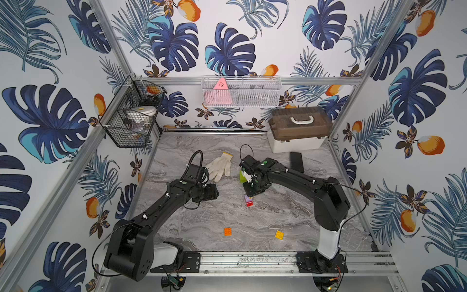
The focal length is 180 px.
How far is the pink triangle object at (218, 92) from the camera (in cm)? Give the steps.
True span: about 11.9 cm
Edges: (218, 80), (218, 105)
Span in the image = 105 - 80 = 25 px
Depth = focal length * true span / span in the image = 180 * 11.9 / 25 = 85.7 cm
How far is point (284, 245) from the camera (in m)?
0.81
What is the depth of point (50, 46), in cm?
54.5
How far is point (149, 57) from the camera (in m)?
0.87
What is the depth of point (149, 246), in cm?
43.4
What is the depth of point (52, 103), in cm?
54.5
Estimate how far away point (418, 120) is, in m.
0.66
